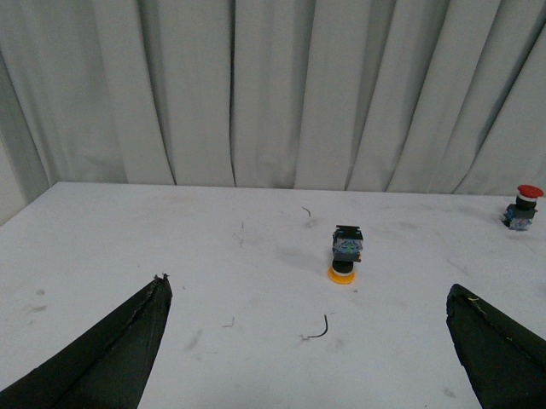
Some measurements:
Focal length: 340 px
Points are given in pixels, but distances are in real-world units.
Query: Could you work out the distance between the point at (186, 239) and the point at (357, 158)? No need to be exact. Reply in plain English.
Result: Best guess: 0.35m.
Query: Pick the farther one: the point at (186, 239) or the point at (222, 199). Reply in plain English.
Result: That would be the point at (222, 199).
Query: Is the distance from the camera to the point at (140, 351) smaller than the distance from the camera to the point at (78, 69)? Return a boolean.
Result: True
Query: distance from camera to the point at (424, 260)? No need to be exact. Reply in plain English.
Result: 0.52m or so.
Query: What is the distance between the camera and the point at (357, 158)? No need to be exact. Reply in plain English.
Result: 0.65m.
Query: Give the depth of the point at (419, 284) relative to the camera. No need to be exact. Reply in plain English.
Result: 0.48m.
